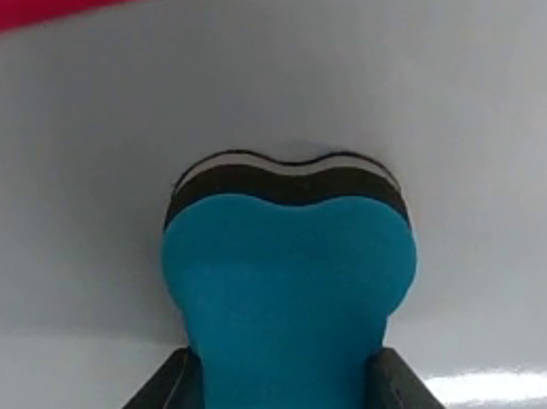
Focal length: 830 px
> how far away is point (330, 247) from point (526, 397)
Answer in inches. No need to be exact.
3 in
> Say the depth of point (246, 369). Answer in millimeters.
139 mm
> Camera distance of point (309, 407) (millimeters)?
143 mm
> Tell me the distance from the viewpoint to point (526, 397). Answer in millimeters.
168 mm
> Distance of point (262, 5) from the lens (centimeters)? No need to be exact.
13 cm
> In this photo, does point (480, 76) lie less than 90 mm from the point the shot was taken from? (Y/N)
N
